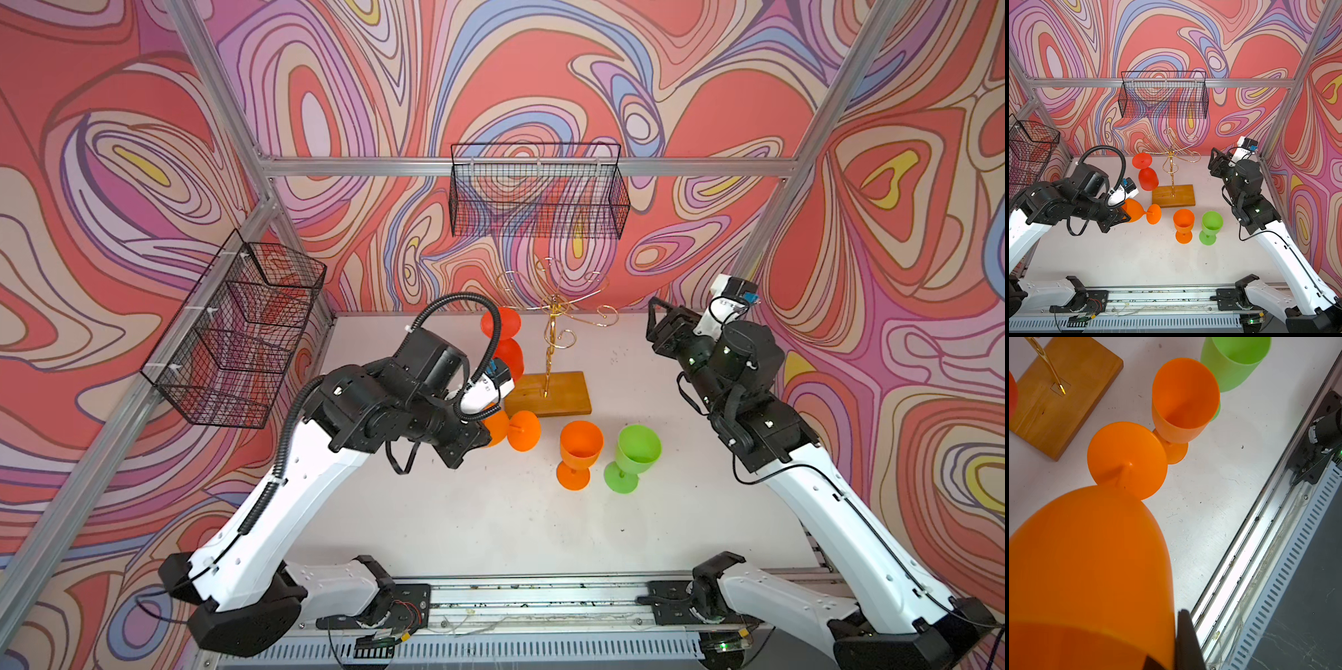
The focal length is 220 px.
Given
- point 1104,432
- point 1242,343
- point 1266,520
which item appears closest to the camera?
point 1104,432

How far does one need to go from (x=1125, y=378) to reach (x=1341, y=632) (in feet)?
2.033

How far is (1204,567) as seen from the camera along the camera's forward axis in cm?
41.4

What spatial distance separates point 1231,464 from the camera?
44.5cm

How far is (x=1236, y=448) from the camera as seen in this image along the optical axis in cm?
45.0

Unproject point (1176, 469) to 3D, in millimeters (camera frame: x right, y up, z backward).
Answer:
(1, 62, -423)

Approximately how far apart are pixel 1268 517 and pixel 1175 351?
0.366 metres

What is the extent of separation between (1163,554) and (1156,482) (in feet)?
0.238

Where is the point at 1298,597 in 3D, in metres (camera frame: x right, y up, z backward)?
(0.234, -0.168, -0.436)

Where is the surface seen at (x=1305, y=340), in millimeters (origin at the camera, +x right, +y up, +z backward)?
(292, 344, -506)

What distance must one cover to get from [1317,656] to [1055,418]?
627mm

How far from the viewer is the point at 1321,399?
492 millimetres

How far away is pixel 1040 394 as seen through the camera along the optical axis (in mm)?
374

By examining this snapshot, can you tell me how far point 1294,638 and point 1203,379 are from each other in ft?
1.480

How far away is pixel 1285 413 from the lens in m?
0.477

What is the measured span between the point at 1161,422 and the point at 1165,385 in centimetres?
6.2

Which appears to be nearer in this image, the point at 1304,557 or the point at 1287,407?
the point at 1304,557

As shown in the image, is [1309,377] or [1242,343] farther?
[1309,377]

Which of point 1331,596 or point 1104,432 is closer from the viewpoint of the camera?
point 1104,432

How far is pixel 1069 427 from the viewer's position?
37.8 centimetres

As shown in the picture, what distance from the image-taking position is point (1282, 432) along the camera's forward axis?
472mm

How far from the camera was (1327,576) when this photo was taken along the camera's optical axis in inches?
17.79

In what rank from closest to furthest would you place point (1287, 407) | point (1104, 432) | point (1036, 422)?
point (1104, 432) → point (1036, 422) → point (1287, 407)
